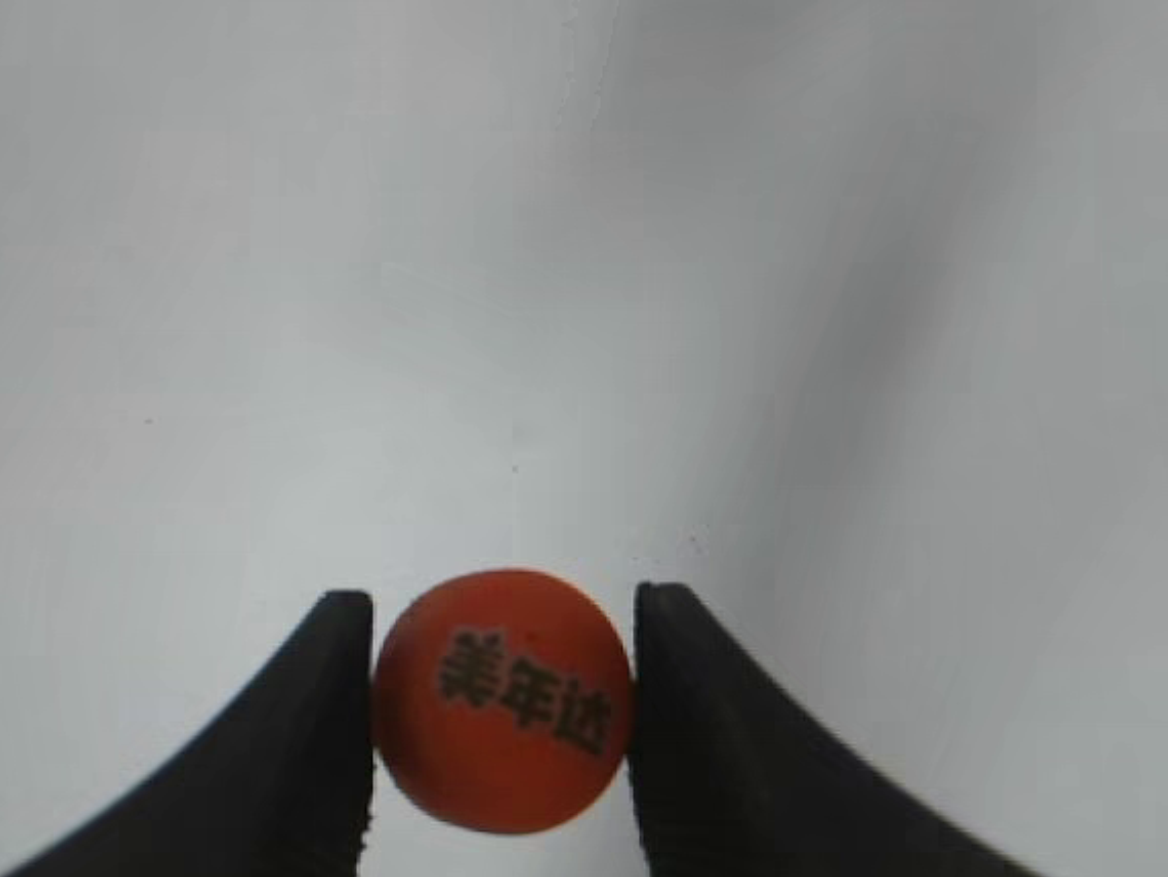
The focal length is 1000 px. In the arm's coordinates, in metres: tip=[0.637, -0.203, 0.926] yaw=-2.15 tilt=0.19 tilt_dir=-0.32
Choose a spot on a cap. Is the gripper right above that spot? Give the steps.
Cap: at (503, 699)
Spot straight below the gripper: (509, 671)
Error right in the picture ≈ -0.001 m
Error up in the picture ≈ 0.004 m
Picture right, in the arm's axes = (cos(yaw), sin(yaw)) = (cos(-2.15), sin(-2.15)) = (-0.547, -0.837)
Picture up, in the arm's axes = (-sin(yaw), cos(yaw)) = (0.837, -0.547)
Move = error right × picture right + error up × picture up = -0.001 × (-0.547, -0.837) + 0.004 × (0.837, -0.547) = (0.004, -0.001) m
New position = tip + move = (0.637, -0.203) + (0.004, -0.001) = (0.641, -0.204) m
Length of the move = √(0.004² + (-0.001)²) = 0.004 m
Lined up (within 0.02 m)? 0.004 < 0.02, so yes
